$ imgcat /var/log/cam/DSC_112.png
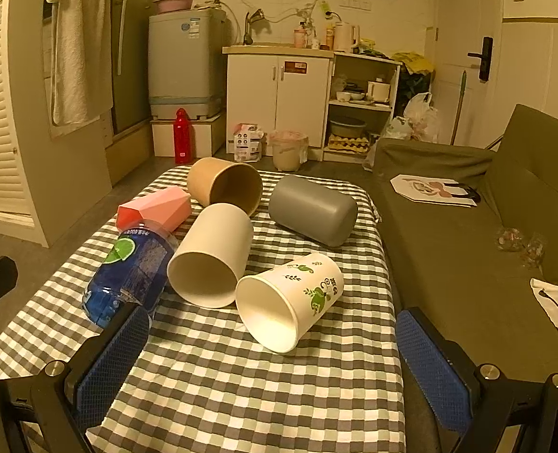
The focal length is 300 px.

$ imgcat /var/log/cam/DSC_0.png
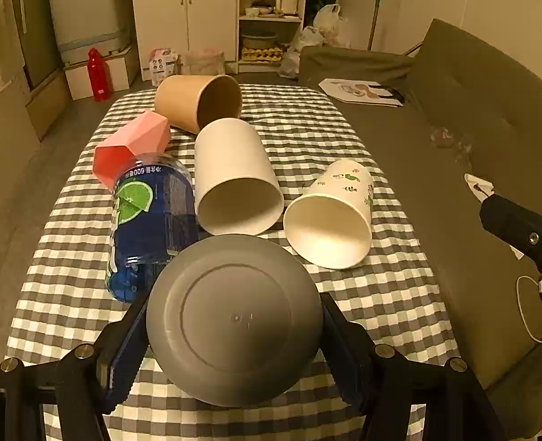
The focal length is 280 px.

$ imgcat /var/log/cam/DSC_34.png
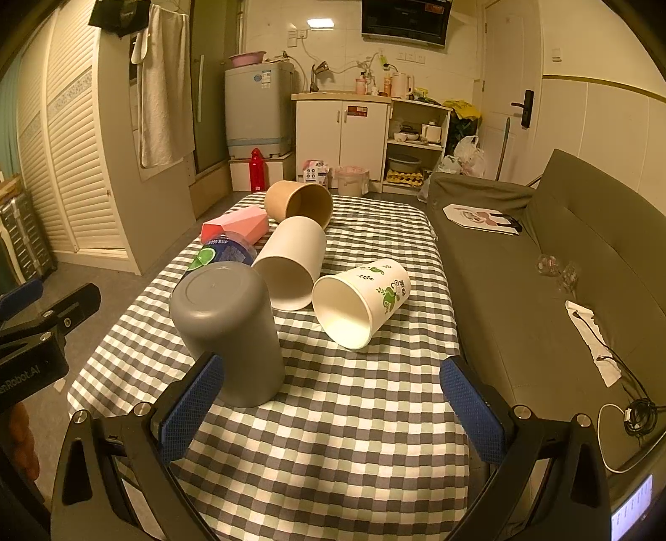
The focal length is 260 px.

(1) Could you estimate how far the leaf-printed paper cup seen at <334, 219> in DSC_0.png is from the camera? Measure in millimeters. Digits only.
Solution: 225
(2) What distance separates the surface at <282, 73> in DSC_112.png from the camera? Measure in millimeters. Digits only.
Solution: 1818
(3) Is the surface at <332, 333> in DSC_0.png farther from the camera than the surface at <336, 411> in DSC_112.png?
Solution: No.
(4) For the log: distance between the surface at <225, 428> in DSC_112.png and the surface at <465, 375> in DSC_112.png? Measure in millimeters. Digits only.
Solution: 182
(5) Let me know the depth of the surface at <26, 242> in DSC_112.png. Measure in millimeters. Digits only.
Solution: 1081
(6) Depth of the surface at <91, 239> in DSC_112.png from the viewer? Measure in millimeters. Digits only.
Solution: 358
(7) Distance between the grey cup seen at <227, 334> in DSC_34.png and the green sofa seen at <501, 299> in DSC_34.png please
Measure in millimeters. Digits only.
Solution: 701
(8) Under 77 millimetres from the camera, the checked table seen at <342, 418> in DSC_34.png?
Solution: No.
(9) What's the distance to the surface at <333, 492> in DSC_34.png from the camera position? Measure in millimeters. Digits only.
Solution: 129
